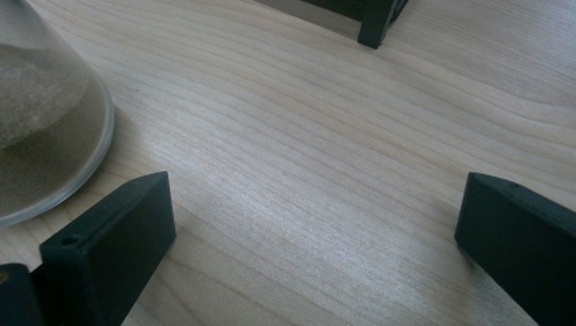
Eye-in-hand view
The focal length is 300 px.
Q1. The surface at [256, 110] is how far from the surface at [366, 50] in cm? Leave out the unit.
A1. 4.5

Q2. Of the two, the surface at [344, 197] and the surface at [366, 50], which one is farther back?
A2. surface at [366, 50]

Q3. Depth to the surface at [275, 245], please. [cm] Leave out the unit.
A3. 7.0

